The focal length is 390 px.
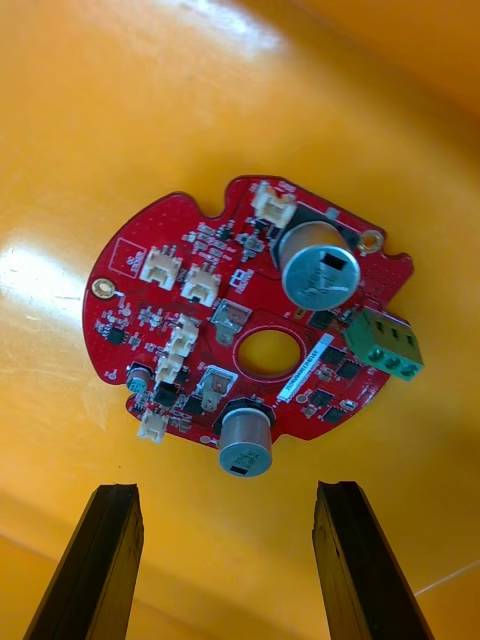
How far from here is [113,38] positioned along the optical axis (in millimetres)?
88

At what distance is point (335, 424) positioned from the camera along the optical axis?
130 millimetres

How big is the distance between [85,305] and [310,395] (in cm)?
7.2

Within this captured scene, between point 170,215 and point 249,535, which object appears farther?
point 249,535

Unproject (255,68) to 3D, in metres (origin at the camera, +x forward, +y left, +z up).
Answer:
(0.087, -0.006, 0.054)

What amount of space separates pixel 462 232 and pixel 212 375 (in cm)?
7.6

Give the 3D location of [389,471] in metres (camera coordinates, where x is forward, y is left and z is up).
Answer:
(0.138, -0.056, -0.057)

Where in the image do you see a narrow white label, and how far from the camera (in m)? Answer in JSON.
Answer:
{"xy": [305, 369], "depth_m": 0.117}

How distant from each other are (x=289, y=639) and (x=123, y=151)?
241mm

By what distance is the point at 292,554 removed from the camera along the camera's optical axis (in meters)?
0.17

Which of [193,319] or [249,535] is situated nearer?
[193,319]

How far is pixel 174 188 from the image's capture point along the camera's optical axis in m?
0.10

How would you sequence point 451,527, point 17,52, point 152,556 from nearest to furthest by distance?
point 17,52
point 451,527
point 152,556

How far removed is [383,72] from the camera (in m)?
0.08

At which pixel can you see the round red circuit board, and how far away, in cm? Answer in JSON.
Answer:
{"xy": [254, 305], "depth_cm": 10.6}

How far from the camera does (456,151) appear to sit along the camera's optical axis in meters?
0.09

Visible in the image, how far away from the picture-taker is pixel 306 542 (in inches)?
6.45

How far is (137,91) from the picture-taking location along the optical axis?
93 millimetres

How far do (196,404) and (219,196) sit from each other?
2.53 inches
